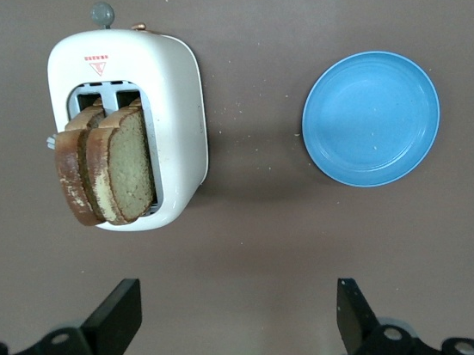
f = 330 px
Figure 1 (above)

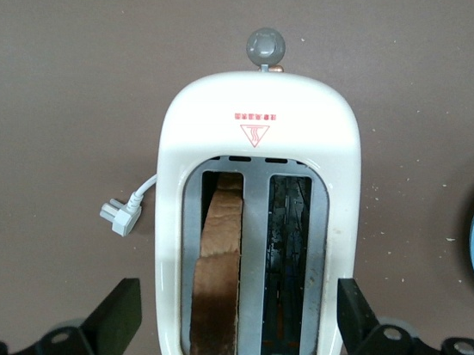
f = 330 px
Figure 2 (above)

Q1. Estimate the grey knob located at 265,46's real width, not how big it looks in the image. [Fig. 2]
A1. My estimate is 0.024 metres.

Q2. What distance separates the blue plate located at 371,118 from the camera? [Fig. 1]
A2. I'd estimate 0.498 metres.

